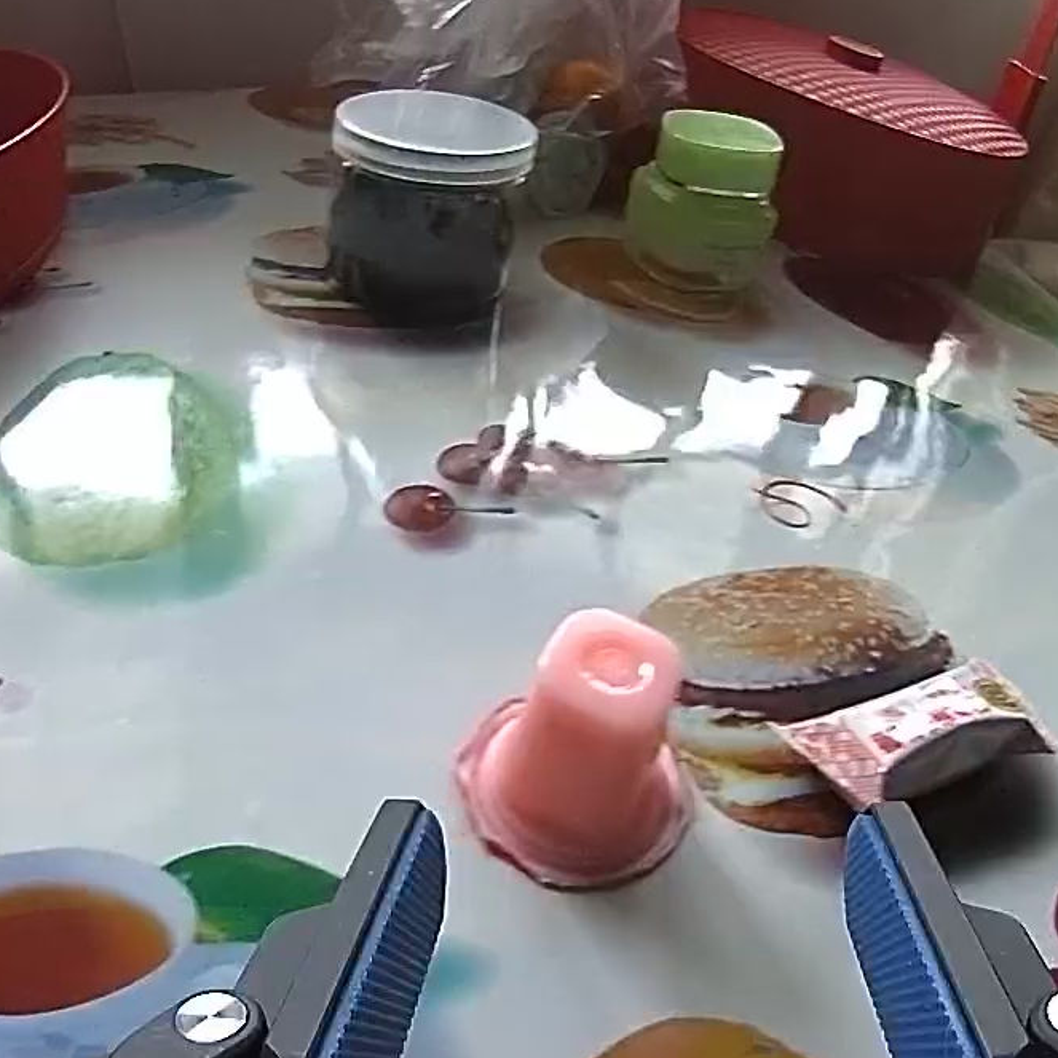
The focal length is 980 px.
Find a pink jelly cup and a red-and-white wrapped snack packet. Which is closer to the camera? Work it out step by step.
Pink jelly cup: at (589, 744), depth ≈ 17.2 cm
Red-and-white wrapped snack packet: at (924, 736), depth ≈ 21.1 cm
Compare the depths: 17.2 < 21.1
Closer to the camera: pink jelly cup
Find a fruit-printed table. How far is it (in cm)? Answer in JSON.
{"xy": [262, 592], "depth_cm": 21.8}
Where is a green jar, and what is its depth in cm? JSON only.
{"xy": [709, 193], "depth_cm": 36.0}
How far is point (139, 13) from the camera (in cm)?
41.7
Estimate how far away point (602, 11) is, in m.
0.38
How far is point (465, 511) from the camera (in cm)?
25.5
